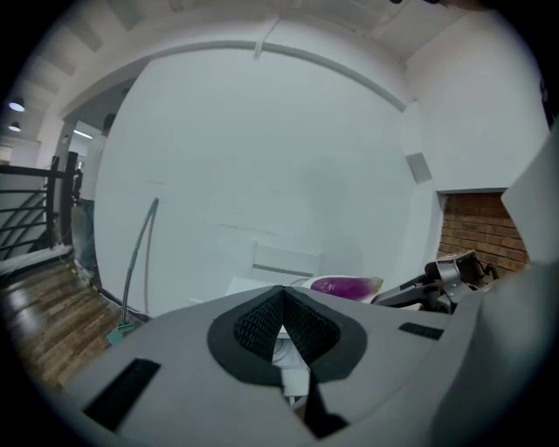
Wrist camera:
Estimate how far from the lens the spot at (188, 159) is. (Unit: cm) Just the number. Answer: 54.3
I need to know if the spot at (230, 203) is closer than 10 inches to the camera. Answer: nope
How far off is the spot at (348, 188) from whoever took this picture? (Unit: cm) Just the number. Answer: 65.3
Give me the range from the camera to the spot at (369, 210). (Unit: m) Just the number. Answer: 0.681
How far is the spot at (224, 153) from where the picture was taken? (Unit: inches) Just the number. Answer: 22.2
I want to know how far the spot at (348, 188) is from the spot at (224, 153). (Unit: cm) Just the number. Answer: 65.9
